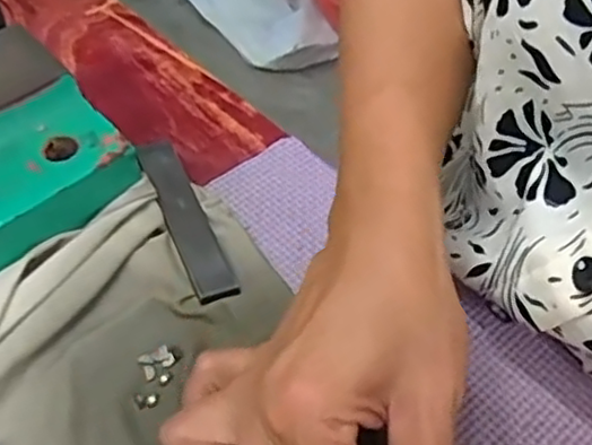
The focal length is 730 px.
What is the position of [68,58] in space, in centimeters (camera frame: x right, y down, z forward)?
(-13.4, -9.7, 43.8)

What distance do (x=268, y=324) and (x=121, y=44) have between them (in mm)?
222

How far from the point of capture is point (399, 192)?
0.26m

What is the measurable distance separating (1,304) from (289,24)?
1404 mm

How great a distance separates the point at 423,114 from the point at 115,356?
15.9 centimetres

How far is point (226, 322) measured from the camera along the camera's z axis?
0.32 m

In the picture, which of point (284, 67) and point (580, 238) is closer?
point (580, 238)

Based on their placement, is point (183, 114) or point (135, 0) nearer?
point (183, 114)

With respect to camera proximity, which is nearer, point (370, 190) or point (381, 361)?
point (381, 361)

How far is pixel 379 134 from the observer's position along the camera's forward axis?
0.892 feet

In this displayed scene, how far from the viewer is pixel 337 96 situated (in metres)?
1.57

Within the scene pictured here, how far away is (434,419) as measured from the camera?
23.2cm

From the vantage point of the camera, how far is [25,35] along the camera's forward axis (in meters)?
0.35

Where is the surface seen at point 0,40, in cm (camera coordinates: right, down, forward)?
(-13.6, -8.4, 34.3)

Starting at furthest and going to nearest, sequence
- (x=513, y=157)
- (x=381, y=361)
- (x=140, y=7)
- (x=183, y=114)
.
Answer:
(x=140, y=7) → (x=183, y=114) → (x=513, y=157) → (x=381, y=361)

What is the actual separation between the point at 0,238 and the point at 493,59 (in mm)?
205

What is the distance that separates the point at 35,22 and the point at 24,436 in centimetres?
27.7

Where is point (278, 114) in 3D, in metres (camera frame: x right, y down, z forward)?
(-0.036, -0.223, 1.525)

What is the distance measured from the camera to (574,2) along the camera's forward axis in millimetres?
229

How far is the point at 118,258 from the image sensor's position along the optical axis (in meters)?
0.32

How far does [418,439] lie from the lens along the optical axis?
0.23m

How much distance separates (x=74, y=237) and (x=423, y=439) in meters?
0.18

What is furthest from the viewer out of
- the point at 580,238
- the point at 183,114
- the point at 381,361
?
the point at 183,114
